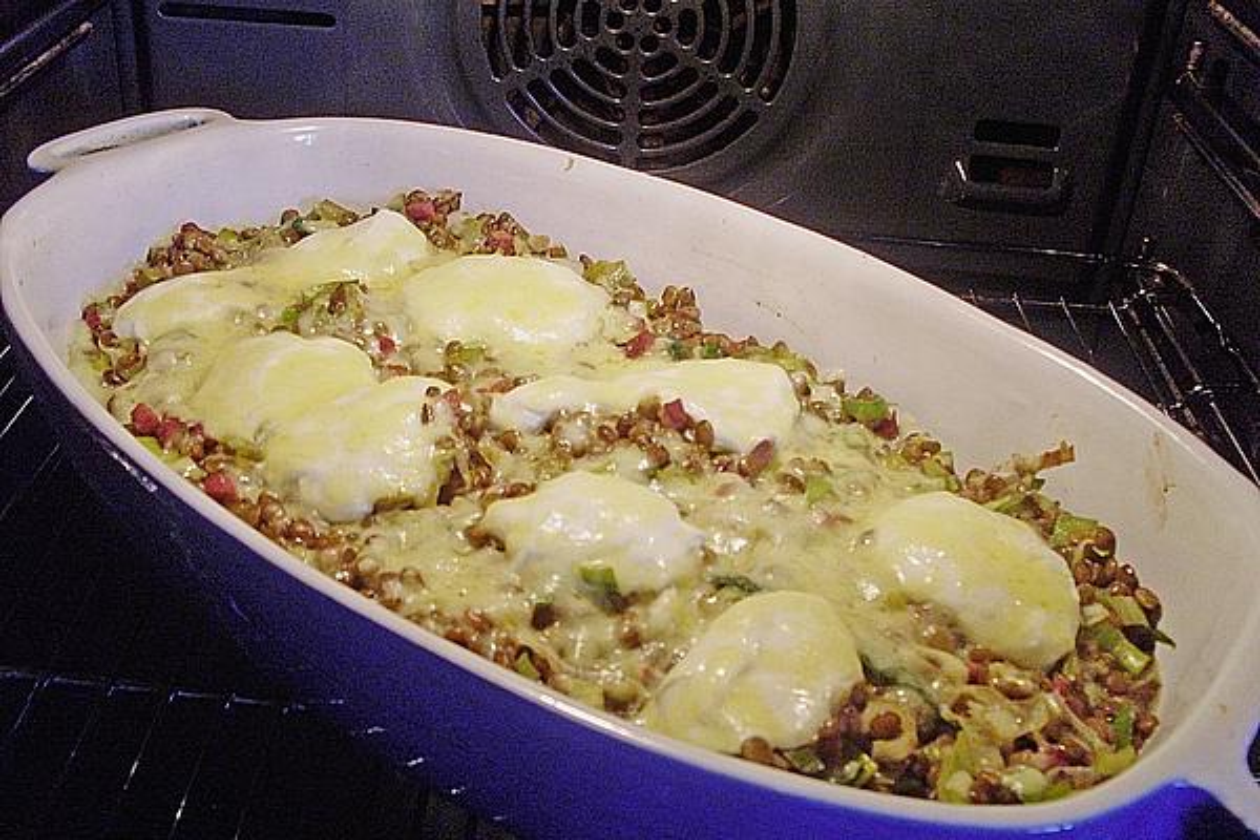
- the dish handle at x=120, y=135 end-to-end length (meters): 0.060
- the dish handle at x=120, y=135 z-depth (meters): 0.663
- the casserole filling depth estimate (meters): 0.549
